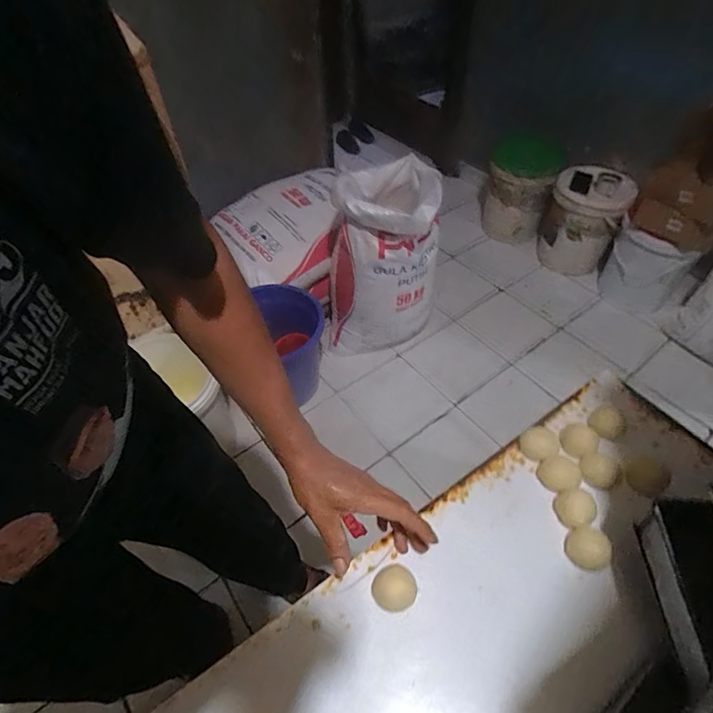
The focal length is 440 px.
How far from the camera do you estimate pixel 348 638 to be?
0.442m

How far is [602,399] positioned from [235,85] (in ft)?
5.307

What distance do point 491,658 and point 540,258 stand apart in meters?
1.907

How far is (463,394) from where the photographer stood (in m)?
1.628

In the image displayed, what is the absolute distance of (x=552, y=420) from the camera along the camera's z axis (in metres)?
0.598

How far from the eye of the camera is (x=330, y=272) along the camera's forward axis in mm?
1619

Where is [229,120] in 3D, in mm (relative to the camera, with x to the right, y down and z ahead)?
(-480, -894, 1655)

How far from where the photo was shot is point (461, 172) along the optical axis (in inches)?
94.84

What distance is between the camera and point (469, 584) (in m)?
0.481

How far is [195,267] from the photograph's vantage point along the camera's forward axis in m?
0.368

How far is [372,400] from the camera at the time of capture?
1.659m

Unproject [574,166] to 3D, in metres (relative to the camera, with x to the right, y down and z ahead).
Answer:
(0.873, -0.761, 1.749)

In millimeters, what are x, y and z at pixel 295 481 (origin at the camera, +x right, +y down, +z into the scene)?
(-64, 131, 457)

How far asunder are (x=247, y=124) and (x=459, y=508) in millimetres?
1633

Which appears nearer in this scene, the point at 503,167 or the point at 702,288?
the point at 702,288

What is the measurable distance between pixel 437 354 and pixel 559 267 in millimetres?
741

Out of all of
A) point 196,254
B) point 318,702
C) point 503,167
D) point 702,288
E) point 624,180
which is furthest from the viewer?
point 503,167

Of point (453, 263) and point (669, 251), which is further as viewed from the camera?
point (453, 263)

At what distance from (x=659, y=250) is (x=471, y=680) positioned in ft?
5.579

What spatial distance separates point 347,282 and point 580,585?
1091 mm

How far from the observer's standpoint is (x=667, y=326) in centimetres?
165.3

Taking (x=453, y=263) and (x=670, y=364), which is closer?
(x=670, y=364)

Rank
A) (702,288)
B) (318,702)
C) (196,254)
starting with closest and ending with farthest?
(196,254), (318,702), (702,288)
